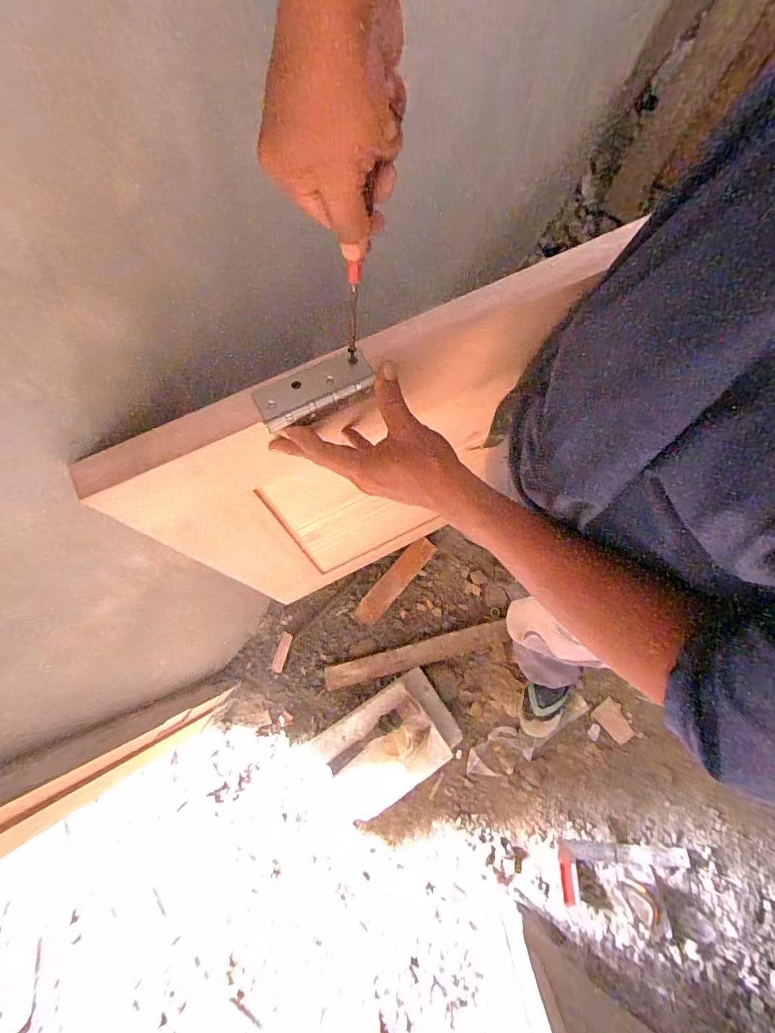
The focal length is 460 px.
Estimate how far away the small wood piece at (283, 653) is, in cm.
121.9
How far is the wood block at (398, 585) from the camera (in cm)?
125.8
